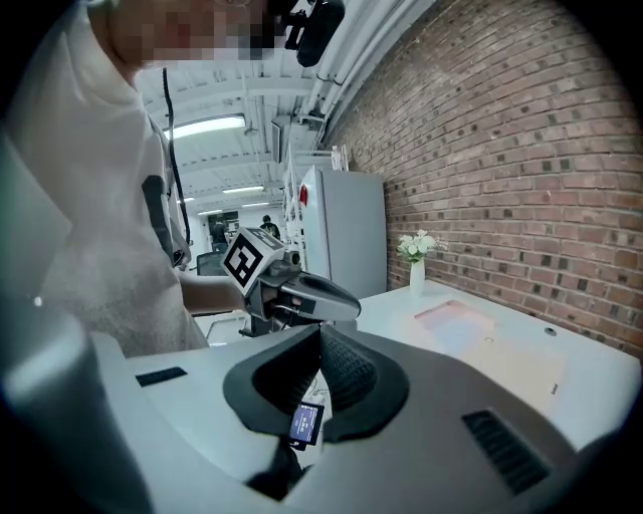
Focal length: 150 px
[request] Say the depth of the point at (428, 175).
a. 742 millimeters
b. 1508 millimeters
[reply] a. 742 millimeters
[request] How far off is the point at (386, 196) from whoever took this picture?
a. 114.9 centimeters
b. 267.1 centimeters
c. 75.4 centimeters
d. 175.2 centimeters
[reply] a. 114.9 centimeters
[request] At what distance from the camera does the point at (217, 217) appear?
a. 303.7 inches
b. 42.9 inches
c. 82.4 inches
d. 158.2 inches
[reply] d. 158.2 inches
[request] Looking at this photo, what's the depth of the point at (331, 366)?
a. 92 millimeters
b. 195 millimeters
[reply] a. 92 millimeters
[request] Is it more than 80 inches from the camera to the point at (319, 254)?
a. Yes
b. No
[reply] b. No
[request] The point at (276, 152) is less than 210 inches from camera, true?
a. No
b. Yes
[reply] b. Yes
